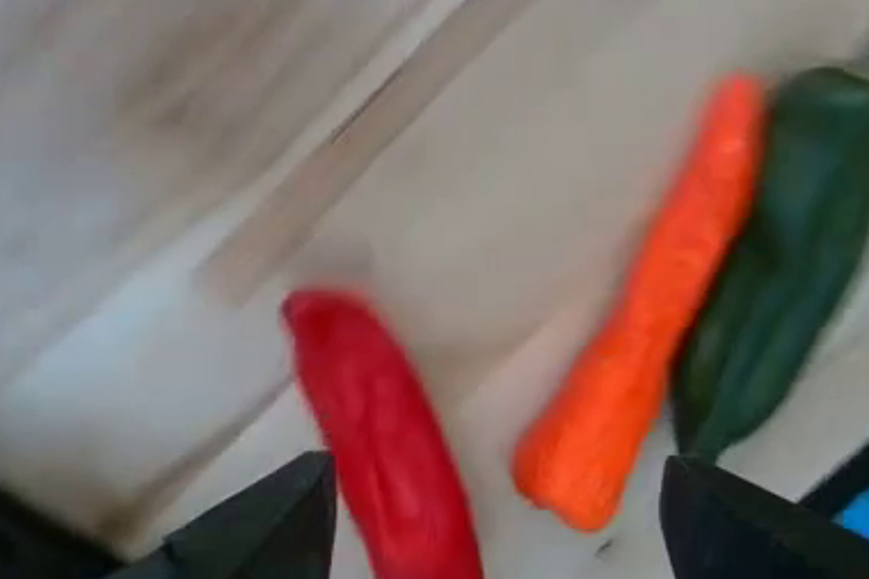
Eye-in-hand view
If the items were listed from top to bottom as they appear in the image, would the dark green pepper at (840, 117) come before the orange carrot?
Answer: yes
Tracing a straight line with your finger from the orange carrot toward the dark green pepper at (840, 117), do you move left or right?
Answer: right
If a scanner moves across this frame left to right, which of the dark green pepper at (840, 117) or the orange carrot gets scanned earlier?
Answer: the orange carrot
